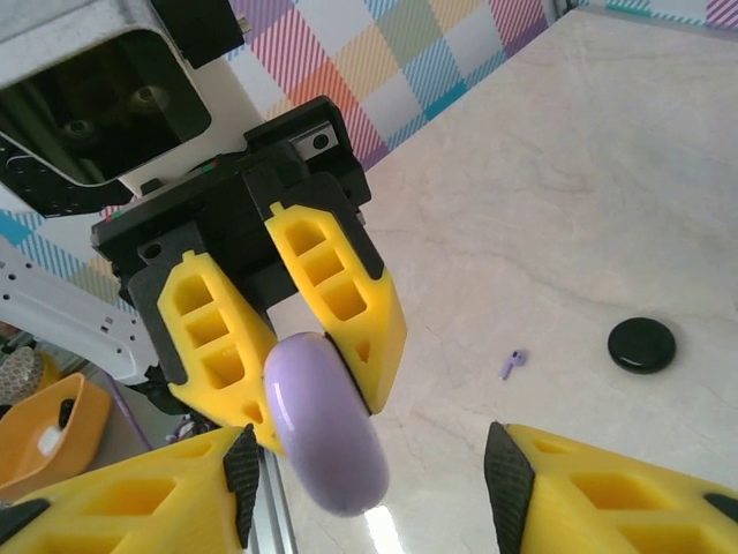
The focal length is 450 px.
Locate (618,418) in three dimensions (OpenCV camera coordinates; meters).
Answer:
(0.206, 0.113, 0.362)

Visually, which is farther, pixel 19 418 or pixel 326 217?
pixel 19 418

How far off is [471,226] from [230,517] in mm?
523

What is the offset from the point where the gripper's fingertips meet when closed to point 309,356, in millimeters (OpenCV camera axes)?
(-14, -17, 16)

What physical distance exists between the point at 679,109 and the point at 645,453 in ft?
1.26

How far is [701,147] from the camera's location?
460mm

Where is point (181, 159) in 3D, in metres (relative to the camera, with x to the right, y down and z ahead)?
(-0.062, -0.040, 0.154)

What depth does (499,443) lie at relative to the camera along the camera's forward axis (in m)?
0.08

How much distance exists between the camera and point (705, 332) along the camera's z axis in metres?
0.36

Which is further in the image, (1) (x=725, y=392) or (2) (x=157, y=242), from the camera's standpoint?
(1) (x=725, y=392)

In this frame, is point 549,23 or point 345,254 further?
point 549,23

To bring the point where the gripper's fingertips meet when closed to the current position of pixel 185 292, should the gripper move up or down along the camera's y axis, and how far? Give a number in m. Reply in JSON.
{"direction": "up", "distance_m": 0.031}

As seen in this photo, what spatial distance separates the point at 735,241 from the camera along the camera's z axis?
15.42 inches

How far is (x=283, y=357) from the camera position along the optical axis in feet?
0.36

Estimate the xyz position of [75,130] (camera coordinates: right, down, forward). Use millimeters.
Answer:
(-68, -35, 106)

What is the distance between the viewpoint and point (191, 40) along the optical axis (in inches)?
4.69

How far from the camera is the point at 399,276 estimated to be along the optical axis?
1.906 feet

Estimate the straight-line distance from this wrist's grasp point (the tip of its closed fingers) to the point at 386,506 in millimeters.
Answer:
374

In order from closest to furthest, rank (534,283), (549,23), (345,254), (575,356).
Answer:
1. (345,254)
2. (575,356)
3. (534,283)
4. (549,23)

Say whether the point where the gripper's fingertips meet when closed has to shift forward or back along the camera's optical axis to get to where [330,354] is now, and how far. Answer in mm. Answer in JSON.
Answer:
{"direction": "forward", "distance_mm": 19}

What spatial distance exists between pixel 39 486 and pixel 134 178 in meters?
0.76

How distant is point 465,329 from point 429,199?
0.736 feet

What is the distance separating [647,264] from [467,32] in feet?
1.71

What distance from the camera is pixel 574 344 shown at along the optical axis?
1.359 ft

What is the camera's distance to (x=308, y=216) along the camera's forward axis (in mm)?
135

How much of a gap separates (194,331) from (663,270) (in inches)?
16.85

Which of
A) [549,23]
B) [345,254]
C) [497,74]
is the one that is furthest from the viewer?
[549,23]
